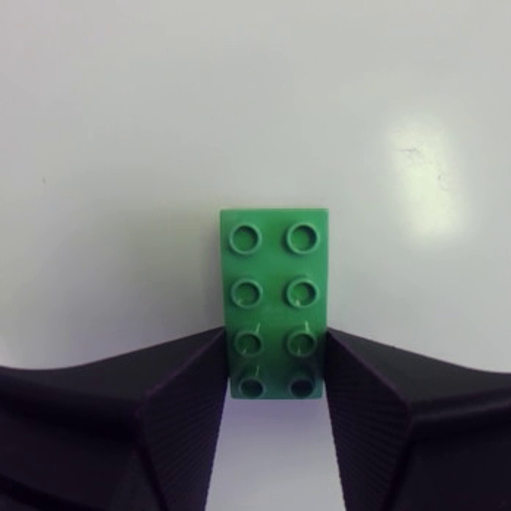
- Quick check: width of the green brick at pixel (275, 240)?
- Best guess: 1.3 inches.
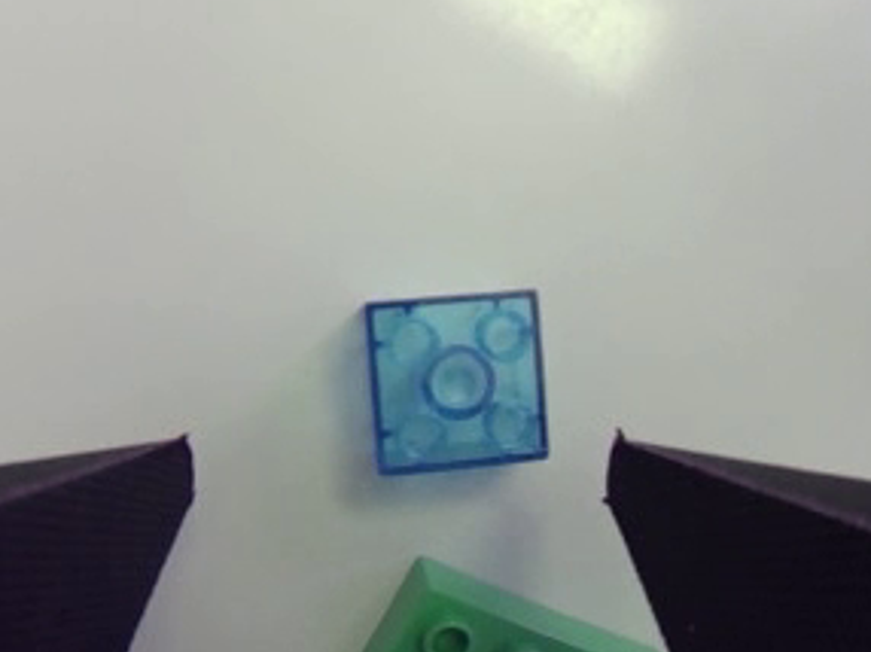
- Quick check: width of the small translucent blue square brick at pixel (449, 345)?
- Best guess: 1.2 inches.
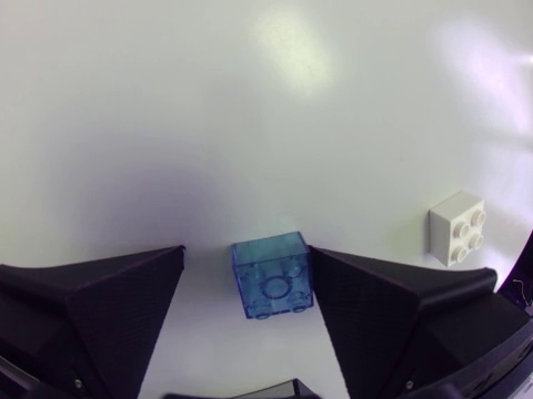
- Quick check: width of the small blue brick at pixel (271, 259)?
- Best guess: 1.2 inches.
